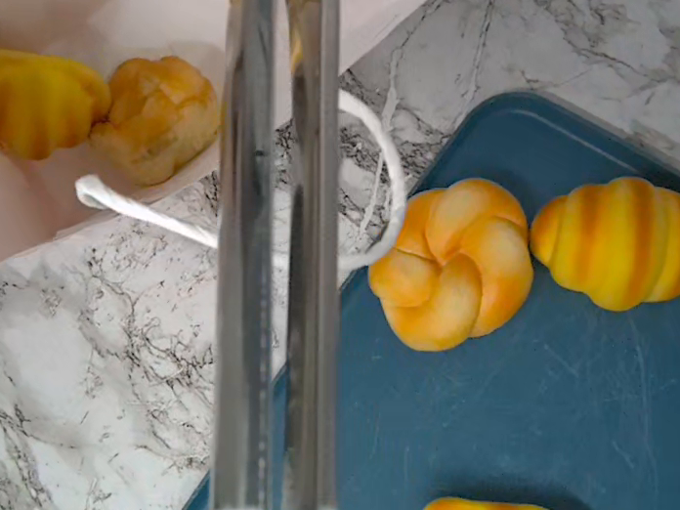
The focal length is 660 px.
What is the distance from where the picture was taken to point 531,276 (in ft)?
1.321

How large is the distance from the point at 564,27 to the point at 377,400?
10.53 inches

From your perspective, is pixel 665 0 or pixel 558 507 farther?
pixel 665 0

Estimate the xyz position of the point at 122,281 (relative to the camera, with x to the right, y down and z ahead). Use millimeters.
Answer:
(-160, 19, 462)

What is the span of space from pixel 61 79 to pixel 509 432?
30.9 centimetres

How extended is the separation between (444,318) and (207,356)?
161mm

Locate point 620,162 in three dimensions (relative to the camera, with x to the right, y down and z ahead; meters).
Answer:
(0.171, -0.052, 0.439)

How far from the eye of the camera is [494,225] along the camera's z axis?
1.305ft

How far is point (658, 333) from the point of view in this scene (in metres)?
0.403

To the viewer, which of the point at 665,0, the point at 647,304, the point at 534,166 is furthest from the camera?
the point at 665,0

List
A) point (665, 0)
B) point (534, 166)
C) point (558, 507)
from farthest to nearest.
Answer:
point (665, 0)
point (534, 166)
point (558, 507)

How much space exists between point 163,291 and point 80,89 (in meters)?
0.158

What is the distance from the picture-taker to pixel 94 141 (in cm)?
35.9

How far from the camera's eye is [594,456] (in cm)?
38.6

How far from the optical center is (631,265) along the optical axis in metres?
0.374

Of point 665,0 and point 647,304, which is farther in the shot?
point 665,0

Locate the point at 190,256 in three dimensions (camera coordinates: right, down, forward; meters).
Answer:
(-0.110, 0.002, 0.462)

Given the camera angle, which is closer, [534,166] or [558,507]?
[558,507]

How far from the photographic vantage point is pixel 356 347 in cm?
42.3

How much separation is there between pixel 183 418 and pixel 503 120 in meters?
0.282

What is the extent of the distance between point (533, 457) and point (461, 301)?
3.74 inches

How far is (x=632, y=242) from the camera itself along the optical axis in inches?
14.69

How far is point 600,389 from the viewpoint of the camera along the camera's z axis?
0.397m
